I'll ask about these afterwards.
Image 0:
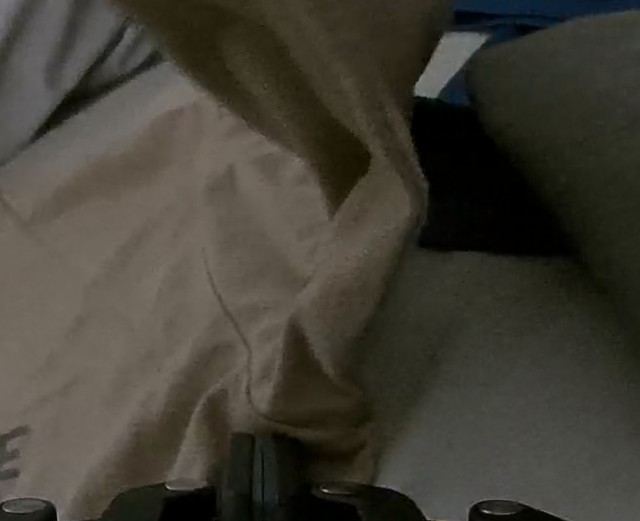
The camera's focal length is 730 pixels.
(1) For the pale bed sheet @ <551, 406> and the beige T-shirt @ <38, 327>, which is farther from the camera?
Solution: the beige T-shirt
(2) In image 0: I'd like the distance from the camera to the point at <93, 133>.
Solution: 39.7 cm
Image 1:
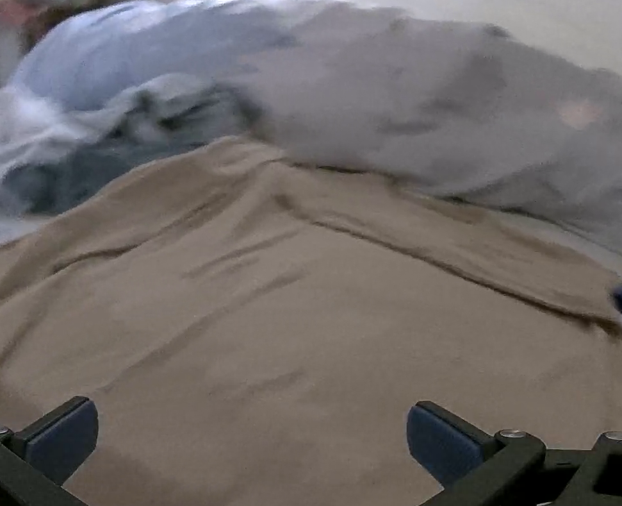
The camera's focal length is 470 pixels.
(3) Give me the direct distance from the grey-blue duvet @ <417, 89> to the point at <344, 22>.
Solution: 18.8 cm
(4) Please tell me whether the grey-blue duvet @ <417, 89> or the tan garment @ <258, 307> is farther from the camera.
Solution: the grey-blue duvet
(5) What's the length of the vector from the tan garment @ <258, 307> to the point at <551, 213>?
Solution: 64.2 cm
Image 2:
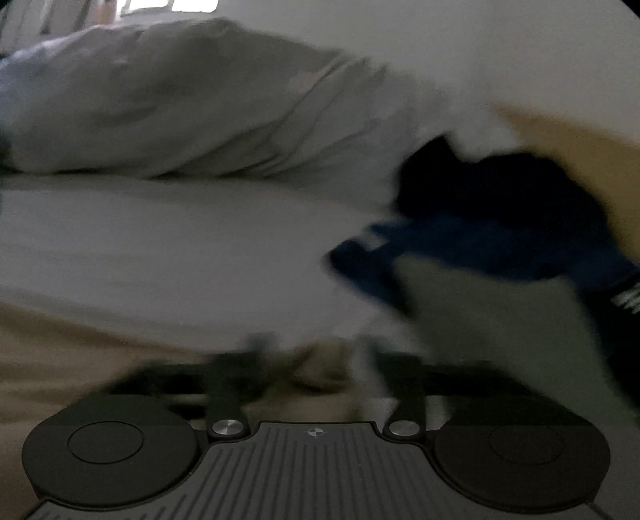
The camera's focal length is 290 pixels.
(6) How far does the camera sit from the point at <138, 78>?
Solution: 34.9 cm
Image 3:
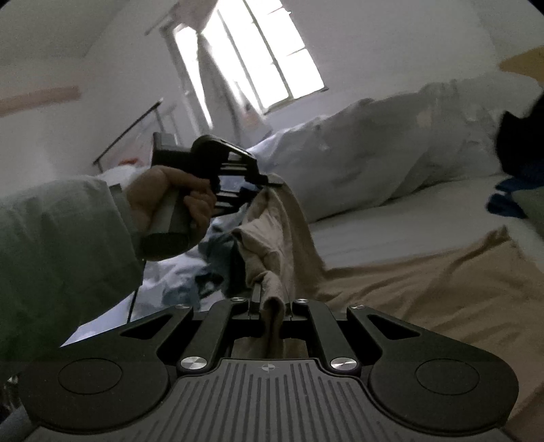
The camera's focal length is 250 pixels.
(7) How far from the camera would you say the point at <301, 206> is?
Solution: 75.3 cm
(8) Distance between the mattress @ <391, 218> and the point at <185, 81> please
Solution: 164.0 cm
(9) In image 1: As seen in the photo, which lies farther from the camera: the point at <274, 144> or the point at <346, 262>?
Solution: the point at <274, 144>
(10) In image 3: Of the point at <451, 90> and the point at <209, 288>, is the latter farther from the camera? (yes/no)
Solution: no
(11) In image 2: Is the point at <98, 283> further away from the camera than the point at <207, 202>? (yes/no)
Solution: no
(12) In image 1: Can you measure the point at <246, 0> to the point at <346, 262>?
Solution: 65.9 cm
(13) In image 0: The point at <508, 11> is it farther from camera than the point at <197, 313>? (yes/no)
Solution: yes
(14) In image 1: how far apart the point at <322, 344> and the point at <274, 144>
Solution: 52.1 cm
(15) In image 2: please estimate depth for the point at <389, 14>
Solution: 82.5 cm
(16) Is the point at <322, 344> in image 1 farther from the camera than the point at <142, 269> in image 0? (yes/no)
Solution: yes
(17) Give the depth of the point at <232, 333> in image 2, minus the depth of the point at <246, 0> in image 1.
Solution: -69.5 cm
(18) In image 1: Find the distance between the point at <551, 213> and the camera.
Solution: 79.1 cm
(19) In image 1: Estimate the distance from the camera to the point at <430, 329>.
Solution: 39.7 cm
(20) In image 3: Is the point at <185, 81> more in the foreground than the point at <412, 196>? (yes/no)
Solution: no
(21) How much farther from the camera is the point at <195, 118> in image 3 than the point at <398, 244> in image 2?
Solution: 125.9 cm
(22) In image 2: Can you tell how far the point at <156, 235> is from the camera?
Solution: 25.3 cm
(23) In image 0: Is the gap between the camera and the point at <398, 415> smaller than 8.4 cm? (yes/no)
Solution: no
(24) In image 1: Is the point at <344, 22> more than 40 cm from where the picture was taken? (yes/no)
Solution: yes
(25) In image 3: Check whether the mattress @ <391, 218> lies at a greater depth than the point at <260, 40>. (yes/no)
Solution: no
